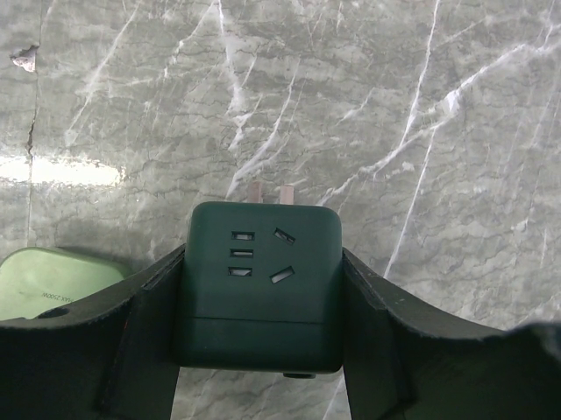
Question: Am I, at my fingertips, closer than 20 millimetres to the dark green cube-shaped plug adapter? True or false?
Answer: false

